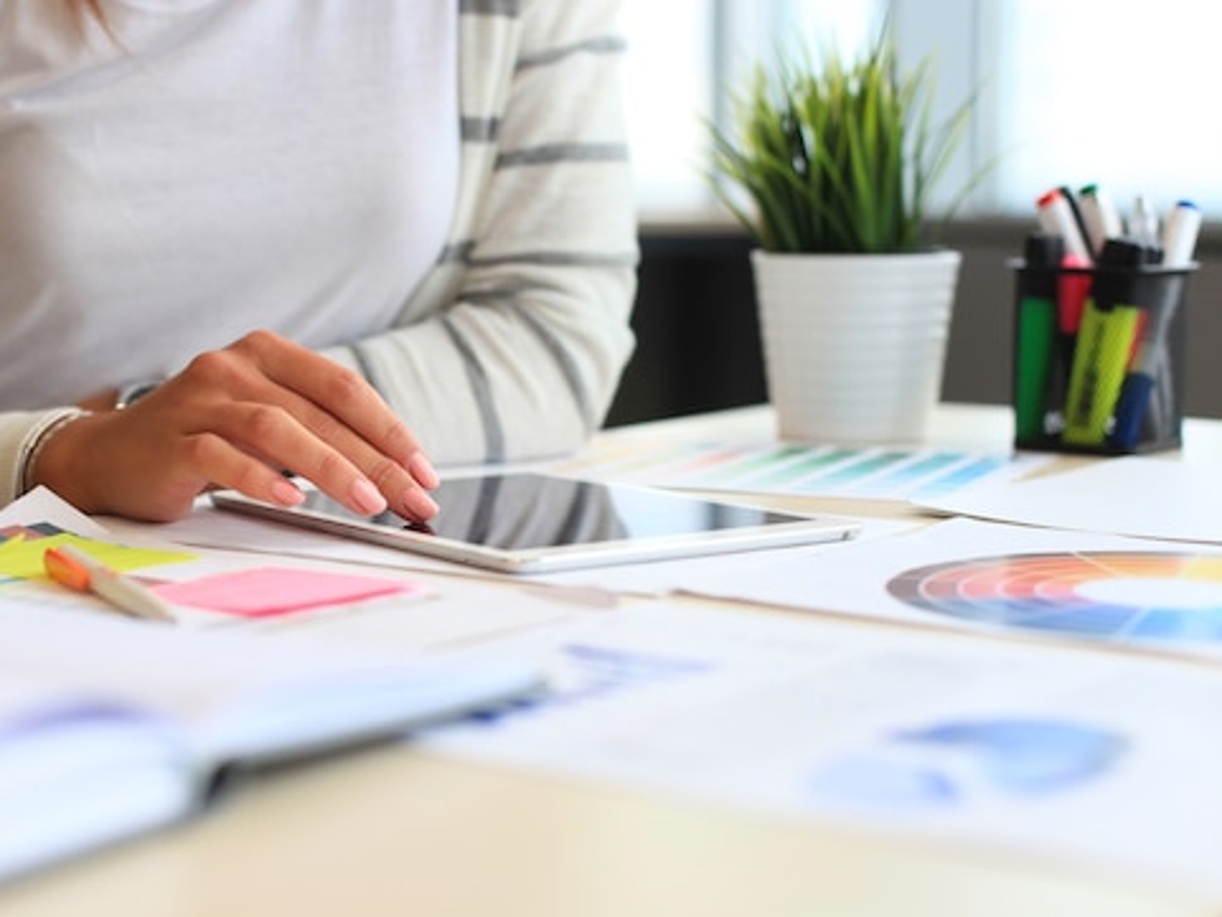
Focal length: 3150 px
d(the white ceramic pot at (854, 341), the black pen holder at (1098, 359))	13 centimeters
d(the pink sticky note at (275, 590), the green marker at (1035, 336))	55 centimeters
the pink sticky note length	9 centimeters
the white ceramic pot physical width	10 centimeters
